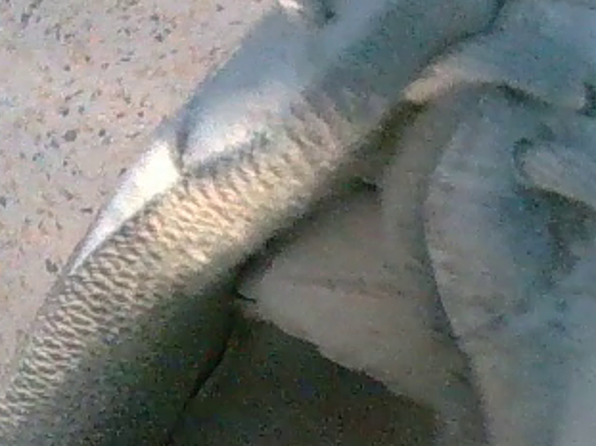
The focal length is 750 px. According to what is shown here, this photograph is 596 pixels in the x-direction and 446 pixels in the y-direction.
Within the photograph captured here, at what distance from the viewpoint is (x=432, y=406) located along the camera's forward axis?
92 millimetres

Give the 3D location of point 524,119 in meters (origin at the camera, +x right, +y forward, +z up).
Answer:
(0.029, 0.094, 0.013)

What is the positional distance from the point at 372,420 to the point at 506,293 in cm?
2.4

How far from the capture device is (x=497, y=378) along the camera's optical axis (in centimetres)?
9.2

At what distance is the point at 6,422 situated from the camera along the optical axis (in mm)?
95

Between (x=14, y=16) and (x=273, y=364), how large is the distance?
15.7cm

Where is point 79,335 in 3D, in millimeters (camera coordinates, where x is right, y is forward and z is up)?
(-26, 94, -14)

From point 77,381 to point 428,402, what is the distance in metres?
0.044

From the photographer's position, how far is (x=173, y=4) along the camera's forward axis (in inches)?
8.21

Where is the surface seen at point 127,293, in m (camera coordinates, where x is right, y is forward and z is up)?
(-0.020, 0.092, -0.009)

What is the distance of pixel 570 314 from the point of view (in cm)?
9.8

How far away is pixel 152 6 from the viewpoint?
210mm

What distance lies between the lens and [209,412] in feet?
0.350

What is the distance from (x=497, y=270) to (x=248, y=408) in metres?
0.040

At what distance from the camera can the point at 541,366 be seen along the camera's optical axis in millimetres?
95

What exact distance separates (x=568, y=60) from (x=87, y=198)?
0.142 m

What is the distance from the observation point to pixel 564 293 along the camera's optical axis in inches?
3.83

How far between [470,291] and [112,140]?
5.38 inches
